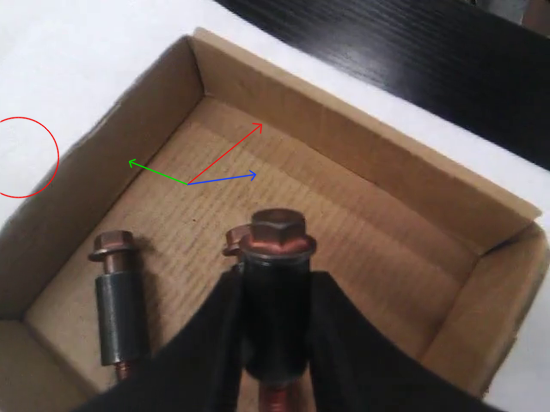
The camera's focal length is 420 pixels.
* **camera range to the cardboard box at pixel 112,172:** 19.0 centimetres.
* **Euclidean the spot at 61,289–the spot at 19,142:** 8.2 centimetres.
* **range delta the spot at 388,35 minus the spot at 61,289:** 3.6 centimetres.
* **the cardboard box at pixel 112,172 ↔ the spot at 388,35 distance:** 15.6 centimetres.
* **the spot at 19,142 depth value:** 21.7 centimetres.
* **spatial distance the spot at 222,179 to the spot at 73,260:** 7.6 centimetres.
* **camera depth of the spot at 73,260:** 19.2 centimetres.
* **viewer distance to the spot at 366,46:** 22.3 centimetres.
